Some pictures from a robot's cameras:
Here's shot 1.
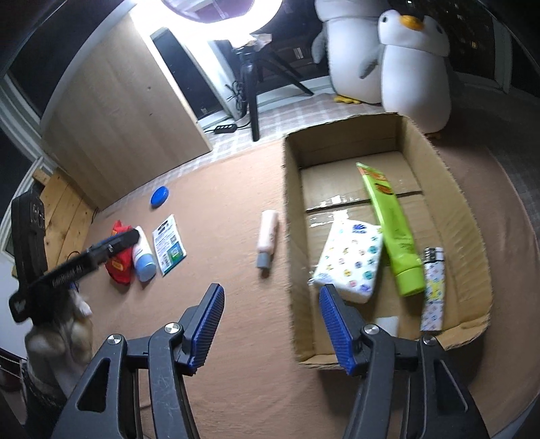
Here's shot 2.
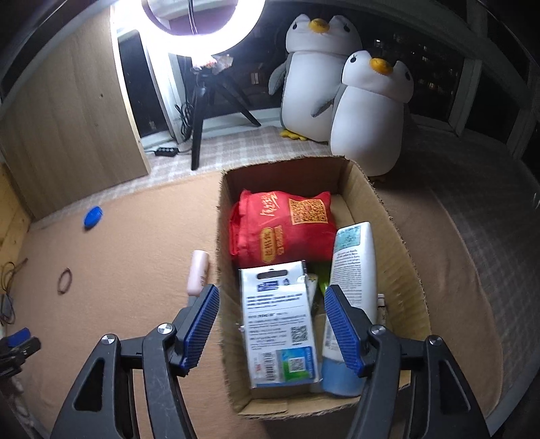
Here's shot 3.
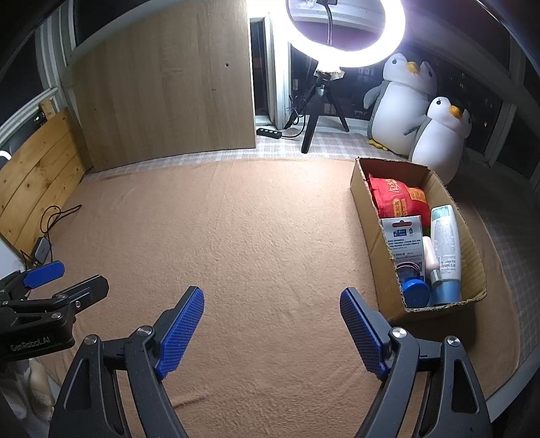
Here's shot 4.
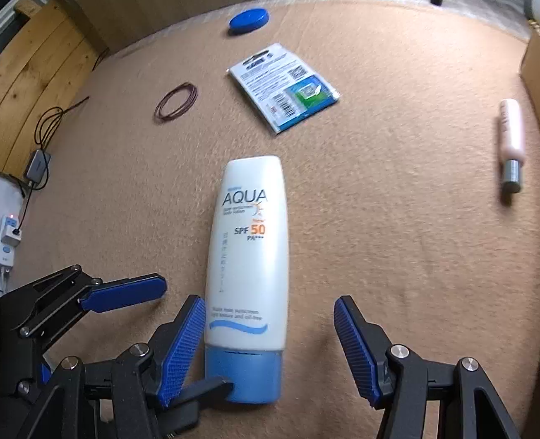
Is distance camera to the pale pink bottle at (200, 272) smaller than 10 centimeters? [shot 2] no
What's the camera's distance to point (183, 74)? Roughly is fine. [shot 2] roughly 33 centimeters
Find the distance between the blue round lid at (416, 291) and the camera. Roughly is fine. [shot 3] roughly 20 centimeters
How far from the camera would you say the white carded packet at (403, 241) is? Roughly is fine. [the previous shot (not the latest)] roughly 22 centimeters
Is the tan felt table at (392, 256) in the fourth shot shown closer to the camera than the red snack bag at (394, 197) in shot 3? yes
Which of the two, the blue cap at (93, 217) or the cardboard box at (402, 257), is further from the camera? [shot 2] the blue cap
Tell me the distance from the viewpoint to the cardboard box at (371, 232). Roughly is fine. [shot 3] roughly 26 centimeters
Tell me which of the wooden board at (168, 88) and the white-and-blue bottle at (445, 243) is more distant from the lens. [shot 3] the wooden board
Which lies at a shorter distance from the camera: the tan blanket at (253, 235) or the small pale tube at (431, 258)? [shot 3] the small pale tube
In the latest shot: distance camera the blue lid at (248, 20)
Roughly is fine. roughly 24 centimeters
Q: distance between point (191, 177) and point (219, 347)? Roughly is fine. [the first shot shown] roughly 33 centimeters
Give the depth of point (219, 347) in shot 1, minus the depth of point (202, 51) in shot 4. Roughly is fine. -5 centimeters
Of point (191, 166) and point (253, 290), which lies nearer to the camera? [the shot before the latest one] point (253, 290)
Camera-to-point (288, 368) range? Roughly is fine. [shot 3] roughly 20 centimeters
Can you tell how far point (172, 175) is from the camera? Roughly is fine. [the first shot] roughly 46 centimeters
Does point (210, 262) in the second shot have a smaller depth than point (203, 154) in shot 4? no
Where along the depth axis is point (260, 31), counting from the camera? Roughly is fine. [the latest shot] roughly 24 centimeters
